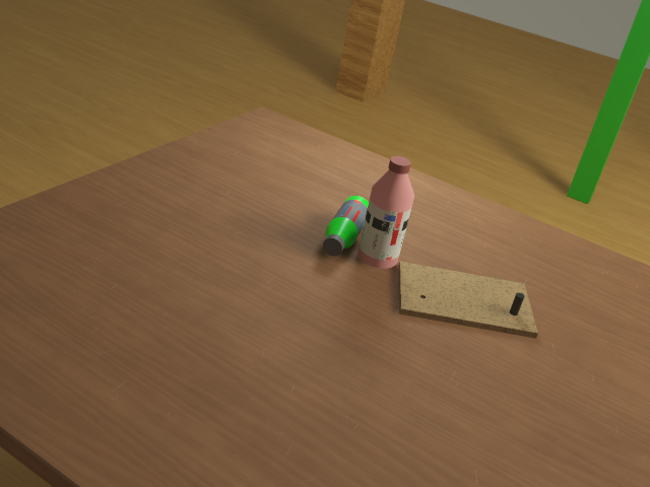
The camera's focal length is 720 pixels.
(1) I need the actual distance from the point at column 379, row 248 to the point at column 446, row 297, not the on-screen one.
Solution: 12 centimeters.
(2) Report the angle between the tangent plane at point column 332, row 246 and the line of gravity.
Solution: 0°.
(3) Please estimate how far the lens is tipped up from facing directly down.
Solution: 58°.
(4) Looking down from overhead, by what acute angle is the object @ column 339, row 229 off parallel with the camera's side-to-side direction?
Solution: 72°.
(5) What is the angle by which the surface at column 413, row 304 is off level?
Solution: 1°.
